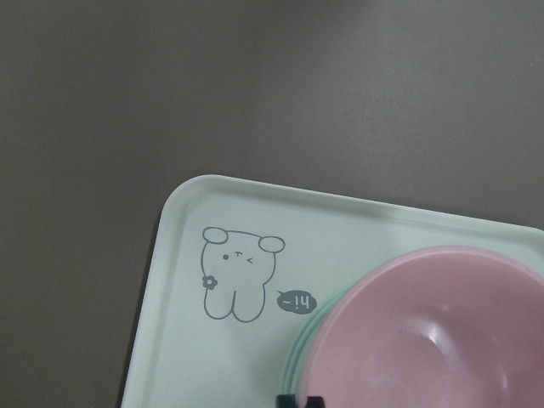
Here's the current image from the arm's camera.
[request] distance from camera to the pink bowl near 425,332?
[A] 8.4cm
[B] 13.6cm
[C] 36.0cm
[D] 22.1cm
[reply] [D]
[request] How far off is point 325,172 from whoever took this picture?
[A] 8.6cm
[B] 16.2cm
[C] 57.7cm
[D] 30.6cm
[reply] [D]
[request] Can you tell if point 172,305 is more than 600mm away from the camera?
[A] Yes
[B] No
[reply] [B]
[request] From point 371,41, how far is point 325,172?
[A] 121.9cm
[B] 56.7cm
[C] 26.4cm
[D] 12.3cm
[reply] [D]
